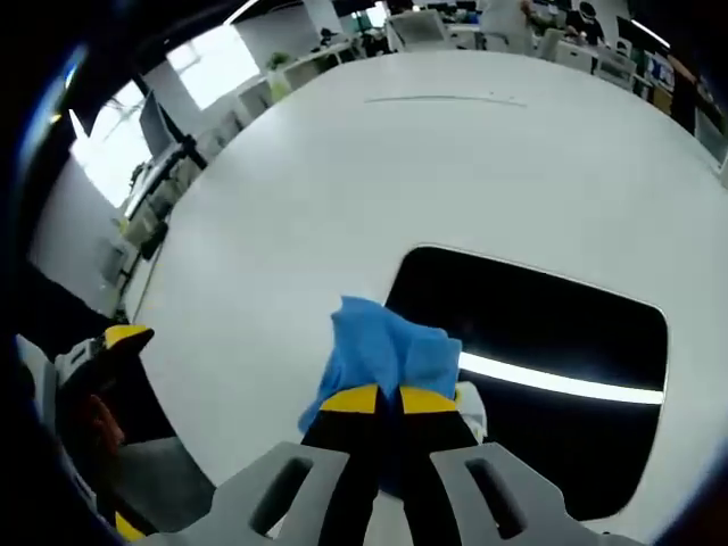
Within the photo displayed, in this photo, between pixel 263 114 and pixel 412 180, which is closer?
pixel 412 180

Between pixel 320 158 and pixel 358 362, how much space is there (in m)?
0.270

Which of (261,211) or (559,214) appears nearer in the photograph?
(559,214)

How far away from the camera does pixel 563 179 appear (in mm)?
168

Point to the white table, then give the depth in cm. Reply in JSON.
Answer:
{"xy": [455, 158], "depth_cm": 21.5}

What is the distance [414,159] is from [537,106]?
0.263m

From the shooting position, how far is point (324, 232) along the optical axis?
0.690 ft

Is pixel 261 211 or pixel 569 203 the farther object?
pixel 261 211

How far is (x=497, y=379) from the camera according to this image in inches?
4.54

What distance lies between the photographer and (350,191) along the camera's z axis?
22.9 centimetres

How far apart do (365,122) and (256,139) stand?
0.997 feet

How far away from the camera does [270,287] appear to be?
0.199 meters

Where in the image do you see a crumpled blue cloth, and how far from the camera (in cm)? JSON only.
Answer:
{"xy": [380, 347], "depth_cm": 11.6}

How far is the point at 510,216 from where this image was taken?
16.7cm

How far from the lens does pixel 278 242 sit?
0.223 metres

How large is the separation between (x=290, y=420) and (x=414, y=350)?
0.344 feet

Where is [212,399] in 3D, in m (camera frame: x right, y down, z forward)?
(-0.151, 0.111, 0.160)

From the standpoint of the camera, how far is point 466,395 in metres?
0.112

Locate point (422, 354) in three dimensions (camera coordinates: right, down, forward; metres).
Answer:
(0.022, 0.037, 0.111)

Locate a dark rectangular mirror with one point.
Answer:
(545, 342)
